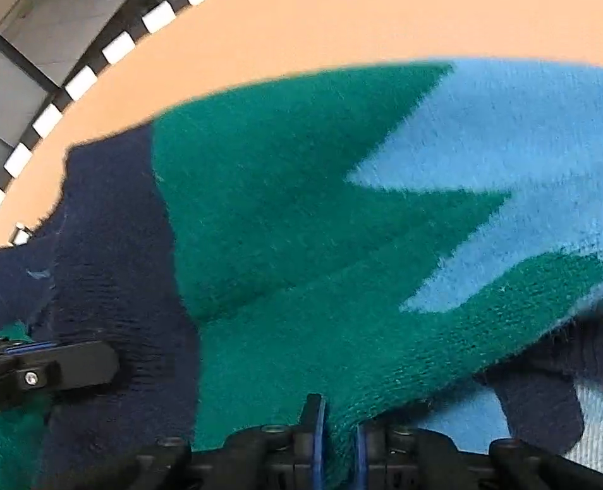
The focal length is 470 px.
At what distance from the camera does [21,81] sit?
160.7 cm

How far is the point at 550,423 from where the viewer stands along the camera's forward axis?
163 mm

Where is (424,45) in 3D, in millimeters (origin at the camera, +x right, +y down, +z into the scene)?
(80, -138, 293)

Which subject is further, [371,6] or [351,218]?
[371,6]

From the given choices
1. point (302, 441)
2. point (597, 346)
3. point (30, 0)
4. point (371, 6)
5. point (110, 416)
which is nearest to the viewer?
point (302, 441)

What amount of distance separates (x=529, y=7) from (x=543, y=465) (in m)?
0.320

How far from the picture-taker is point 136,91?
377 mm

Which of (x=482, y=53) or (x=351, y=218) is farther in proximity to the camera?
(x=482, y=53)

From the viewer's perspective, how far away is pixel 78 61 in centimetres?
180.1

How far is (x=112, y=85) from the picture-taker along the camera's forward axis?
39.6cm

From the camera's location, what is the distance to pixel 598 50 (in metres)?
0.249

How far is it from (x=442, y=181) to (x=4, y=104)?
1.961m

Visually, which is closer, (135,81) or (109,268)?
(109,268)

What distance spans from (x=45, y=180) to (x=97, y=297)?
0.666 feet

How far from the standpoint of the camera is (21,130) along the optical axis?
5.558 ft

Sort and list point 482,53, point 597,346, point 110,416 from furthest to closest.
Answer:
1. point 482,53
2. point 110,416
3. point 597,346

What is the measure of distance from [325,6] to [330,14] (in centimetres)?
1.4

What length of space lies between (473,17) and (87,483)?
0.339 meters

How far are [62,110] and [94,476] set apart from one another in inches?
17.18

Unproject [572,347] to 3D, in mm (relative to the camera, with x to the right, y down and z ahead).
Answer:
(112, 40, 169)

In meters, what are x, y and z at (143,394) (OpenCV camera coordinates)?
(-0.082, 0.074, 0.224)

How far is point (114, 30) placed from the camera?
5.886 feet

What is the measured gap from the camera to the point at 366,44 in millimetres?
309
